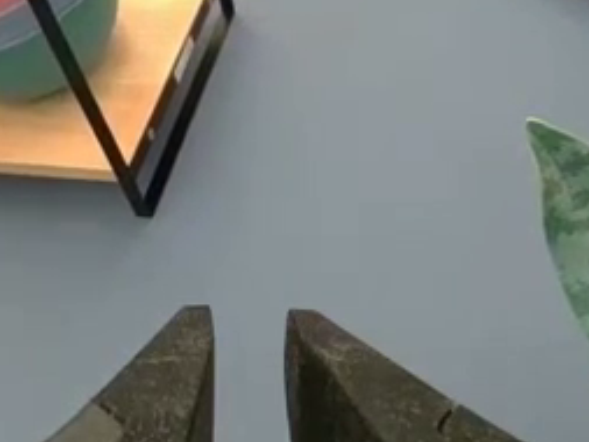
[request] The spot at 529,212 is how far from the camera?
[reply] 42.5 centimetres
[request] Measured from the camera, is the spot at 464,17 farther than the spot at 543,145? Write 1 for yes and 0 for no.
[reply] 1
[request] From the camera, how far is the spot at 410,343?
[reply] 39.1 centimetres
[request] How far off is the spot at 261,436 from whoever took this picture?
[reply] 37.4 centimetres
